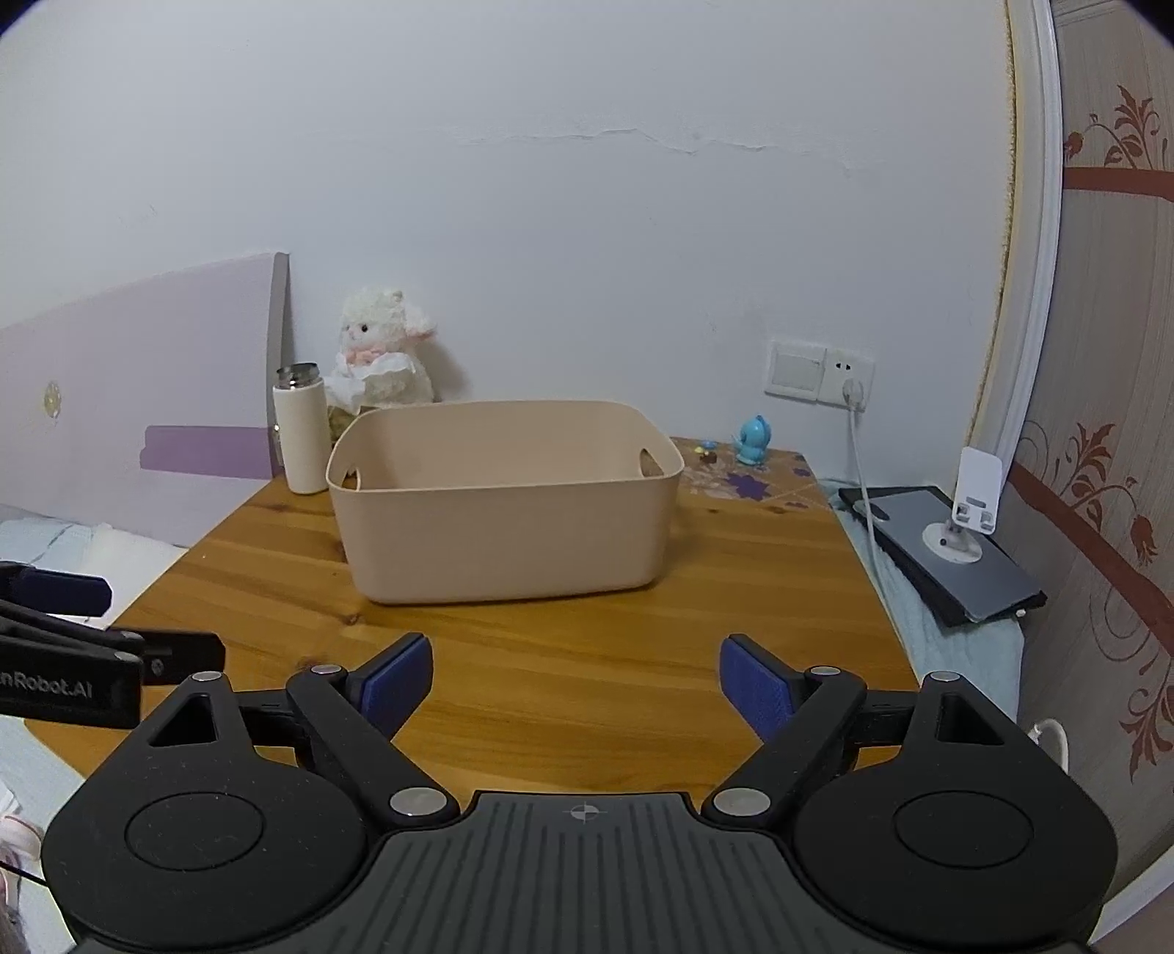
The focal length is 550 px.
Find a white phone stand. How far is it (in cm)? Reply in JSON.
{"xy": [969, 507], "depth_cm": 58.9}
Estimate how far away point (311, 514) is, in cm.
58.1
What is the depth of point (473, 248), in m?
0.738
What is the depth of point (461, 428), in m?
0.575
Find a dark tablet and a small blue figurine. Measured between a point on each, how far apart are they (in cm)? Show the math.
Dark tablet: pixel (979, 586), depth ≈ 58.4 cm
Small blue figurine: pixel (754, 441), depth ≈ 74.7 cm
Gap in the image plane ≈ 34.3 cm
Depth gap = 74.7 - 58.4 = 16.3 cm
Total distance = √(gap in the image plane² + depth gap²) = √(34.3² + 16.3²) = 38.0 cm
